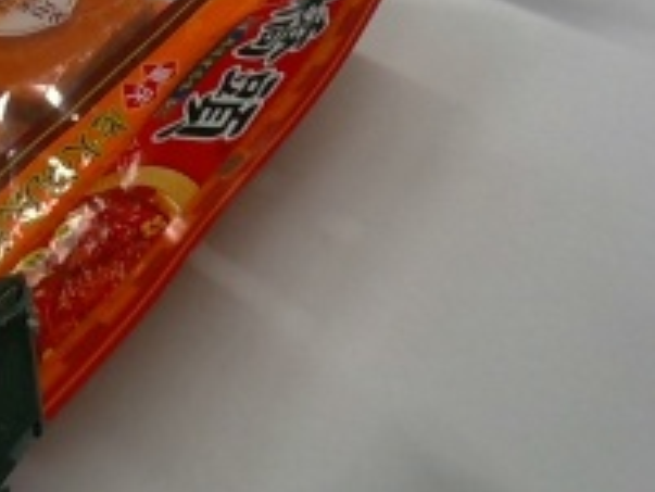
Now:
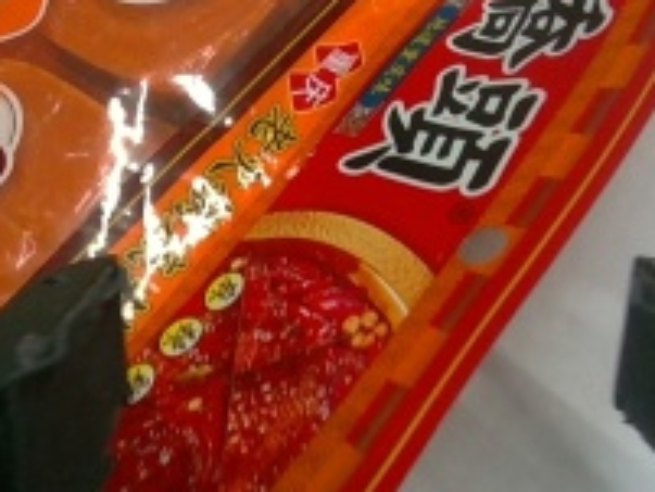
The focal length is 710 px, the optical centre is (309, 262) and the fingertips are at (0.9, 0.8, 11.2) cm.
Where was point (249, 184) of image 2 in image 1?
[90, 159]
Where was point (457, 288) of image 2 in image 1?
[210, 190]
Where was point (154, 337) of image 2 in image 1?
[15, 263]
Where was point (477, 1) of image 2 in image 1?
[257, 25]
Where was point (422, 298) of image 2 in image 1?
[189, 201]
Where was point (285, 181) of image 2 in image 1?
[116, 154]
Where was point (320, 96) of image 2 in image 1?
[146, 98]
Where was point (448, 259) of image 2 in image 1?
[209, 177]
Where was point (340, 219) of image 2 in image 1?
[148, 169]
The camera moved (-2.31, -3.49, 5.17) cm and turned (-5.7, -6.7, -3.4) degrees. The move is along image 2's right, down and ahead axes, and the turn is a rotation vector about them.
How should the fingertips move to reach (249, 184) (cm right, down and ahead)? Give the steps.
Same point in image 1: (90, 159)
Lens distortion: small
Without the rotation = (90, 159) rotated by (5.7, 6.7, 3.4) degrees = (183, 79)
Parallax in y = 79 − 184 = -105 px
Pixels from centre = 79 − 262 = -183 px
Depth = (focal length × move down − pixels from centre × move ahead) / parallax = (710 × (-3.49) − (-183) × 5.17) / (-105) = (-2477.9 − (-946.11)) / (-105) = -1531.79 / (-105) = 14.6 cm
Right of the camera = (x − centre x) × depth / focal length = (249 − 309) × 14.6 / 710 = -1.2 cm
Down from the camera = (y − centre y) × depth / focal length = (184 − 262) × 14.6 / 710 = -1.6 cm
From the fingertips = (right, down, depth) − fingertips = (-1.2, -1.6, 14.6) − (0.9, 0.8, 11.2) = (-2.1, -2.4, 3.4) cm
Between the fingers? no
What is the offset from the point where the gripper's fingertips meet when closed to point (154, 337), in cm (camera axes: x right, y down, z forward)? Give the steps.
Same point in image 1: (15, 263)
Lens distortion: small
Without the rotation = (15, 263) rotated by (5.7, 6.7, 3.4) degrees = (109, 179)
Parallax in y = 179 − 337 = -158 px
Pixels from centre = 179 − 262 = -83 px
Depth = (focal length × move down − pixels from centre × move ahead) / parallax = (710 × (-3.49) − (-83) × 5.17) / (-158) = (-2477.9 − (-429.11)) / (-158) = -2048.79 / (-158) = 13.0 cm
Right of the camera = (x − centre x) × depth / focal length = (154 − 309) × 13.0 / 710 = -2.8 cm
Down from the camera = (y − centre y) × depth / focal length = (337 − 262) × 13.0 / 710 = 1.4 cm
From the fingertips = (right, down, depth) − fingertips = (-2.8, 1.4, 13.0) − (0.9, 0.8, 11.2) = (-3.7, 0.6, 1.8) cm
Between the fingers? no
